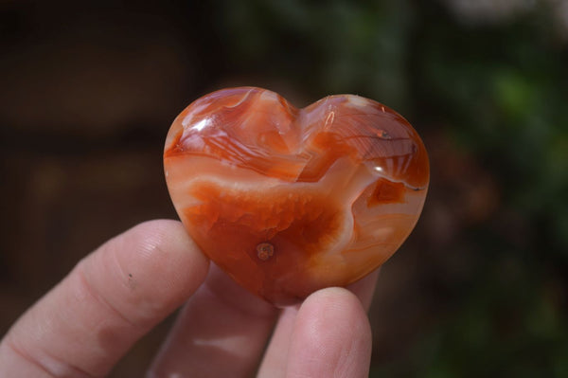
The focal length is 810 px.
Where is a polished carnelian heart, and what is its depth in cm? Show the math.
Position in the image: (294, 188)
Edges: (166, 172), (423, 201)
Apparent size = sqrt((423 - 166)^2 + (201 - 172)^2) = 259 px
Physical size: about 5.8 cm
Distance = focal length * physical size / apparent size = 810 * 5.8 / 259 = 18.1 cm
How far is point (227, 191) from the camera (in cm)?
17.9
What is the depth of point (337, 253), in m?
0.181
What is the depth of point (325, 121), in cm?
18.1
